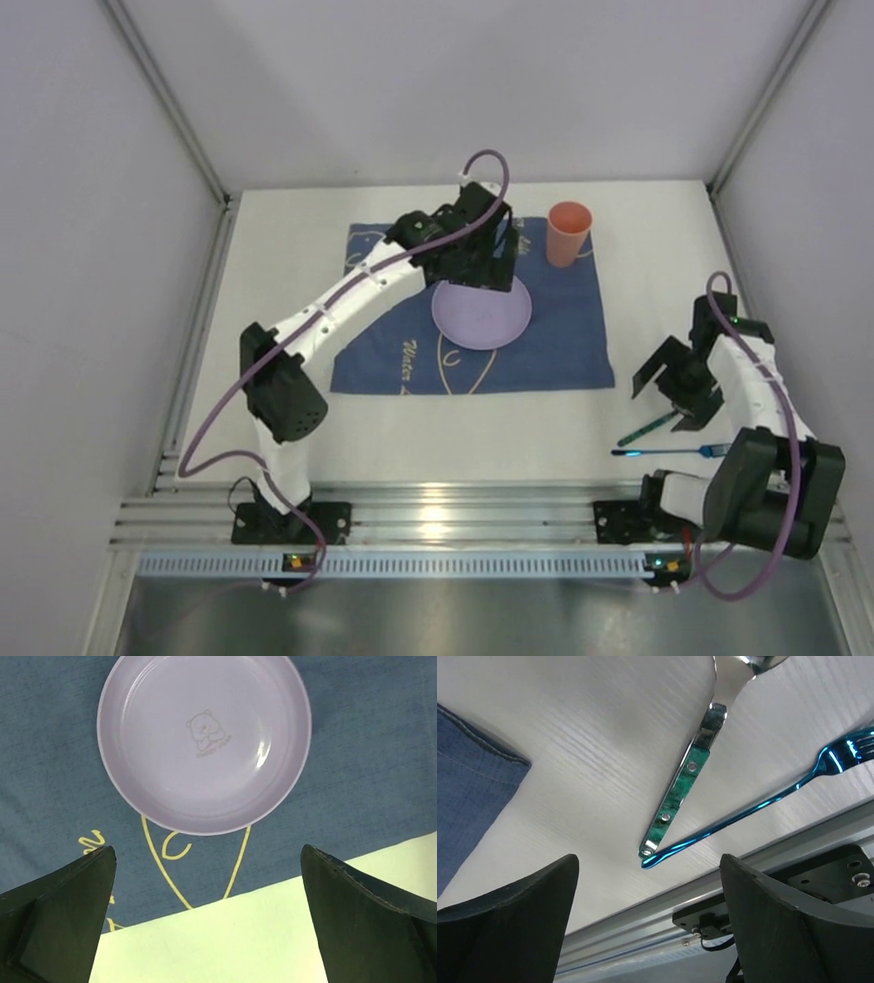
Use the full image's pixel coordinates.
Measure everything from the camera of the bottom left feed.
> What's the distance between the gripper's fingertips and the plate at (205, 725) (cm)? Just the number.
20.4
